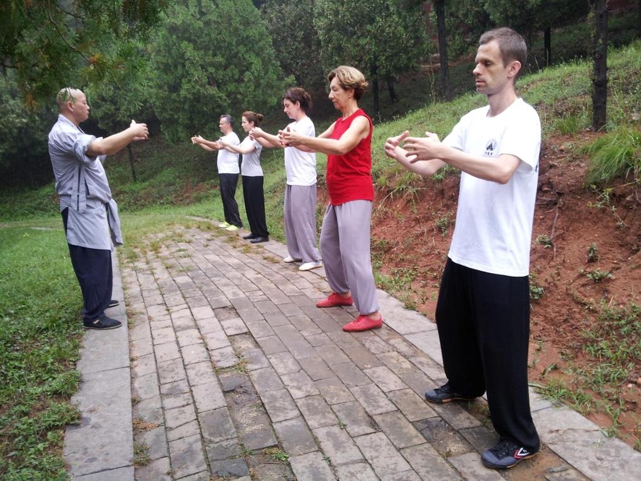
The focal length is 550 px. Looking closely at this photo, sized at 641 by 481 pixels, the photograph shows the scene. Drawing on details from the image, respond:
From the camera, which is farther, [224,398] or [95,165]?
[95,165]

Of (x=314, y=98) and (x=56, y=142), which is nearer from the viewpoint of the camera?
(x=56, y=142)

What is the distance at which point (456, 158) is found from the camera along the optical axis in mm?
2557

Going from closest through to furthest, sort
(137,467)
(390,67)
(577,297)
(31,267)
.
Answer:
1. (137,467)
2. (577,297)
3. (31,267)
4. (390,67)

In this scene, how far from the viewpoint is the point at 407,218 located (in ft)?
23.6

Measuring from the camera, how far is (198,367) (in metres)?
3.94

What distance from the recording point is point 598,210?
16.5 ft

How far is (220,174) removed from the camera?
31.9 ft

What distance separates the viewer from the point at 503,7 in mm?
18953

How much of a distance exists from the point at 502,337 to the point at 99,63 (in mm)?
2616

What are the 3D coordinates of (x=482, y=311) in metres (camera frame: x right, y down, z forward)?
(0.82, 0.36, 2.77)

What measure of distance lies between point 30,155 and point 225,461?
33422mm

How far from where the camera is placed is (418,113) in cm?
1327

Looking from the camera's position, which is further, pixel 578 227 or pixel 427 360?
pixel 578 227

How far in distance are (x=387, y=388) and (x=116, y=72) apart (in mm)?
2520

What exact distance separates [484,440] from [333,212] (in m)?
2.33

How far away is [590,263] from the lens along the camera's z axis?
469 centimetres

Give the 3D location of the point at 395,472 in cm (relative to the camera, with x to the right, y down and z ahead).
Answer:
(37, 115, 270)

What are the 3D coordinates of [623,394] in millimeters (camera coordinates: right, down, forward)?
(1885, 955, 3393)

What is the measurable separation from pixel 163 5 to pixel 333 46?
21910 millimetres

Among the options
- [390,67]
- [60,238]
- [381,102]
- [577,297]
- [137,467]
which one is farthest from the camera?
[381,102]

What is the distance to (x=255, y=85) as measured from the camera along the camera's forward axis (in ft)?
79.5

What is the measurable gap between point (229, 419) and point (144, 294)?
3009 mm
